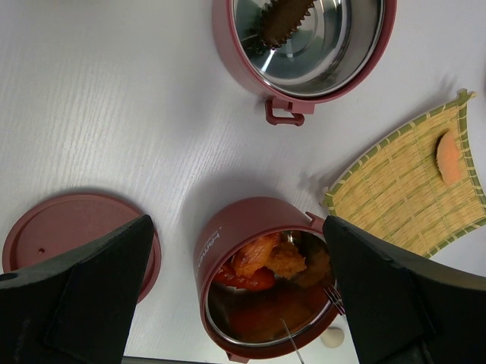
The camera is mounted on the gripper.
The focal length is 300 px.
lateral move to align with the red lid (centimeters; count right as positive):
-17
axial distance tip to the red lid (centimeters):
7
